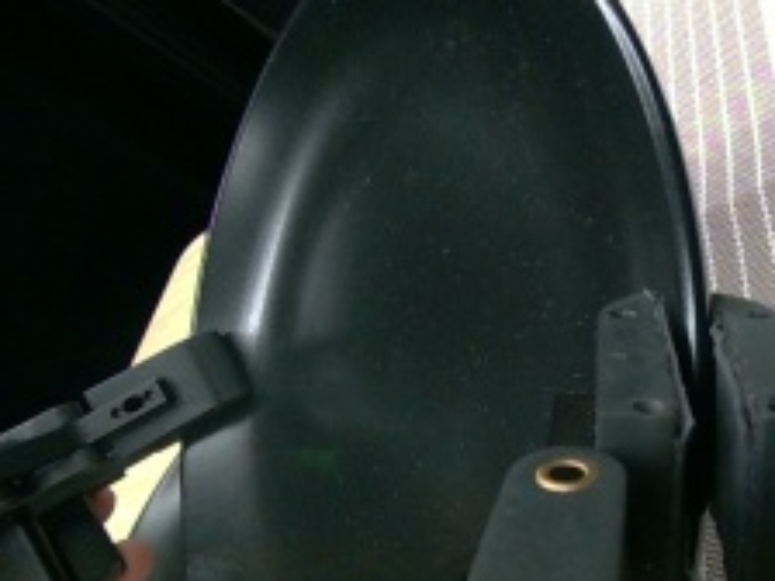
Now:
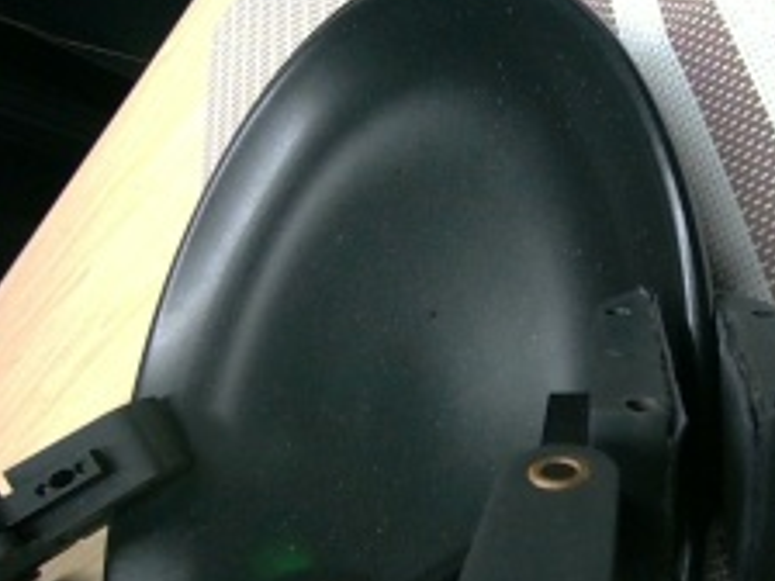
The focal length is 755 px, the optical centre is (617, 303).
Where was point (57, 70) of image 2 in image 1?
[258, 55]
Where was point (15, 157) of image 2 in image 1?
[200, 119]
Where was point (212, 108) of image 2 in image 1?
hidden
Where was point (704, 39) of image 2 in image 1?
out of view
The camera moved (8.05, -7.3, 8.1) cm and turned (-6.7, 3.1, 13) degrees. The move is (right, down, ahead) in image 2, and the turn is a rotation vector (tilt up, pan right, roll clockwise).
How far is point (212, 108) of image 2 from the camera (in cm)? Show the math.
Same point in image 1: hidden, so can't triangulate
Depth ≈ 34.3 cm
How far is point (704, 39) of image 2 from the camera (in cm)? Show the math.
Same point in image 1: out of view, so can't triangulate
Depth ≈ 14.9 cm
